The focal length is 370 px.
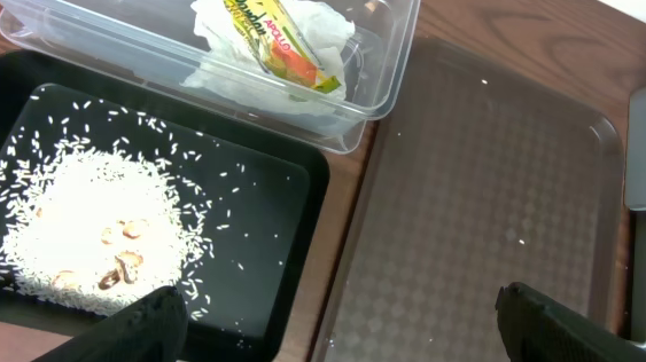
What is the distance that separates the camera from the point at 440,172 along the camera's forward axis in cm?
38.7

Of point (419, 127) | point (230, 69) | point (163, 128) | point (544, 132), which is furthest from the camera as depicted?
point (544, 132)

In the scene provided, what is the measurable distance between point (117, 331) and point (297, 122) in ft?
0.938

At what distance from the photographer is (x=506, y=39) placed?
17.27 inches

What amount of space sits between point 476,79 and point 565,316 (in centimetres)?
39.5

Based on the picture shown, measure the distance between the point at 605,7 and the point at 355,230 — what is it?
474 mm

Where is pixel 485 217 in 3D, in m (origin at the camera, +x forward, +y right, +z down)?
(0.389, 0.173, 0.038)

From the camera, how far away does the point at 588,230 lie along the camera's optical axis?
1.346 feet

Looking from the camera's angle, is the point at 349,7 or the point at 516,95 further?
the point at 516,95

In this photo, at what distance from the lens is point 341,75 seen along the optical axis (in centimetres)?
34.8

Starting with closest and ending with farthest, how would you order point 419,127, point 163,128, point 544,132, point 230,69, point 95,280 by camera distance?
point 230,69 < point 95,280 < point 163,128 < point 419,127 < point 544,132

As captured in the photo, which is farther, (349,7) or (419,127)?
(419,127)

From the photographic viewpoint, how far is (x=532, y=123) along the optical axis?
423 mm

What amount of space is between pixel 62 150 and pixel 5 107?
0.052 meters

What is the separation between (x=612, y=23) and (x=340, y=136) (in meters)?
0.430

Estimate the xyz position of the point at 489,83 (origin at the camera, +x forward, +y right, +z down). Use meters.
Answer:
(0.419, 0.193, -0.114)

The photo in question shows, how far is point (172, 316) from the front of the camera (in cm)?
9.7

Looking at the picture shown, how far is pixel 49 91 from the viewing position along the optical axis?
1.067ft

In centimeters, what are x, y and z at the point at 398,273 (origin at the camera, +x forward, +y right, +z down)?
(35.8, 7.3, 8.9)

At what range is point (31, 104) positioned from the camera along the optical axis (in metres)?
0.321

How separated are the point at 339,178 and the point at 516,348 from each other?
11.13 inches

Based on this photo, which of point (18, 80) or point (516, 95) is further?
point (516, 95)

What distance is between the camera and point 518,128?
0.417 metres
